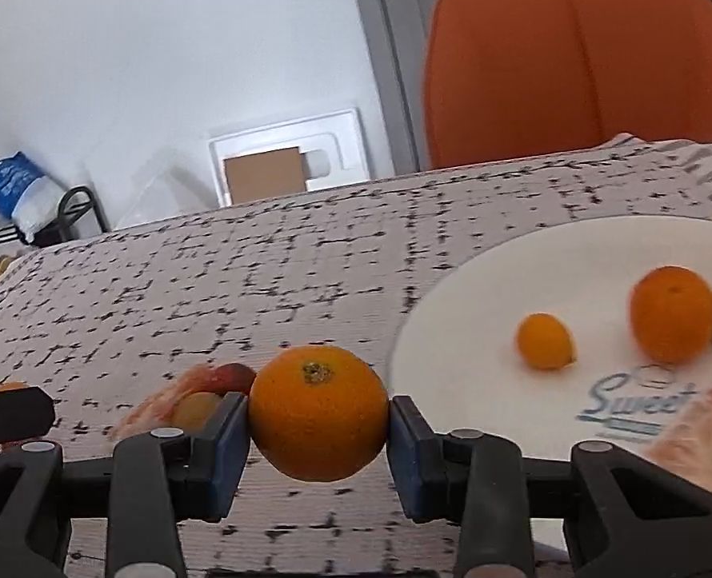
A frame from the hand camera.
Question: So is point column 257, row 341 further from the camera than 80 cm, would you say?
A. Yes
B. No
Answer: B

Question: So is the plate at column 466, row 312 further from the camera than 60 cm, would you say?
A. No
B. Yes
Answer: A

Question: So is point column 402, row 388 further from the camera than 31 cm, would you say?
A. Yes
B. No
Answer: B

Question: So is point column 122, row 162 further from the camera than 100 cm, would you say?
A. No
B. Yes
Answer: B

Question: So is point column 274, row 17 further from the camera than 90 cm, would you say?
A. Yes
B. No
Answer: A

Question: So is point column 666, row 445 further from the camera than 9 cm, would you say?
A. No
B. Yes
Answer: B

